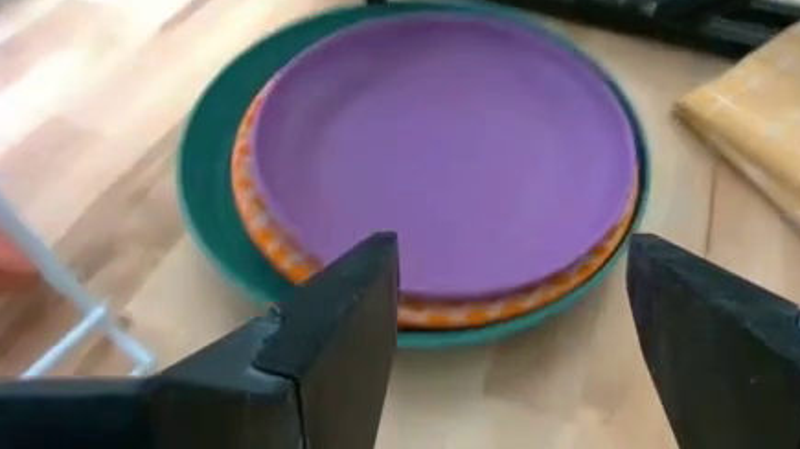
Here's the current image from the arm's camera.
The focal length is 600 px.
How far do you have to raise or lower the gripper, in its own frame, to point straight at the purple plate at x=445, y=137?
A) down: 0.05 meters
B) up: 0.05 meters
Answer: A
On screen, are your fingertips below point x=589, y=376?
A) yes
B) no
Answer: B
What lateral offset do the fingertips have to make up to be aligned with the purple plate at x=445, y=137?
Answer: Left: 0.02 meters.
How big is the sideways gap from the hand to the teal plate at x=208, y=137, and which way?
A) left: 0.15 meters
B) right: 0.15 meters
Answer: A
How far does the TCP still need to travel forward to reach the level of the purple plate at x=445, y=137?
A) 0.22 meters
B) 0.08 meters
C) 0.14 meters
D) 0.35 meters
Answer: A
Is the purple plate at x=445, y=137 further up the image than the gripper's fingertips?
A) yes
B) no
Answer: A
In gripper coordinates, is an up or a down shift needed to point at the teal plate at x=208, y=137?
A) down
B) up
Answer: A
